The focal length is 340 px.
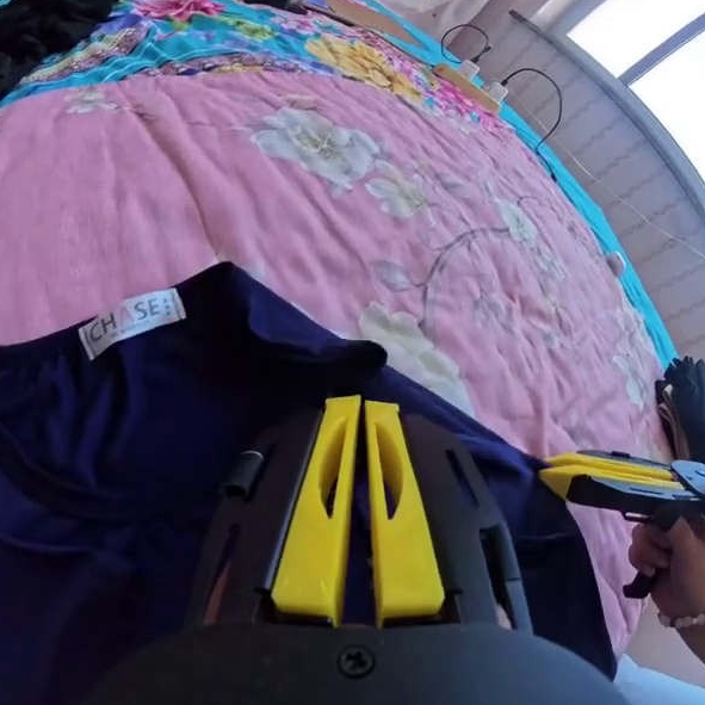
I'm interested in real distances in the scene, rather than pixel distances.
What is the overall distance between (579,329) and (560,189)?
0.48 metres

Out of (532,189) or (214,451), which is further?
(532,189)

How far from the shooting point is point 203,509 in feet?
0.48

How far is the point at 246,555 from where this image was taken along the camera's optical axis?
2.47 inches

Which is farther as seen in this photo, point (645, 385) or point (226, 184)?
point (645, 385)

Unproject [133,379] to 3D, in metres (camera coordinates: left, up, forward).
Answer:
(0.111, -0.011, 0.150)

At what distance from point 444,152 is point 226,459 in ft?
1.52

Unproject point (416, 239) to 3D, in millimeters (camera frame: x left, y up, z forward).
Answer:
(-56, 102, 291)

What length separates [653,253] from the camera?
1.06m

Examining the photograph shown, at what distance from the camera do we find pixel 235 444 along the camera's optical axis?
0.16 metres

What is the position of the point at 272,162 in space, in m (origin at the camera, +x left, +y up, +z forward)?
(0.066, 0.156, 0.250)

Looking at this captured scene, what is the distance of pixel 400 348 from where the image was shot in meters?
0.24

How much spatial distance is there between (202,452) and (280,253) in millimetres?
137

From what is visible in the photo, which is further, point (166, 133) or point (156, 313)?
point (166, 133)

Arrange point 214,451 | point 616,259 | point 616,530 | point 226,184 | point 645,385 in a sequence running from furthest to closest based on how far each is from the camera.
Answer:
point 616,259
point 645,385
point 616,530
point 226,184
point 214,451

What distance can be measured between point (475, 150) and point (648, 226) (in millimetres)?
1211

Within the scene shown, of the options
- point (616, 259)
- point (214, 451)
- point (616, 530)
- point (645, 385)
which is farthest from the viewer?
point (616, 259)

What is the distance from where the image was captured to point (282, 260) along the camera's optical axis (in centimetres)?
22.1

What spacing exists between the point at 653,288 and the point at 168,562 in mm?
1757

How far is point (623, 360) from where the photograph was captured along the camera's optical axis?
453mm

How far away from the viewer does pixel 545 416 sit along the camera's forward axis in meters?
0.29

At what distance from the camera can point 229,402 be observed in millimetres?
171

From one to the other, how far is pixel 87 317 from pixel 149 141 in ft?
0.53
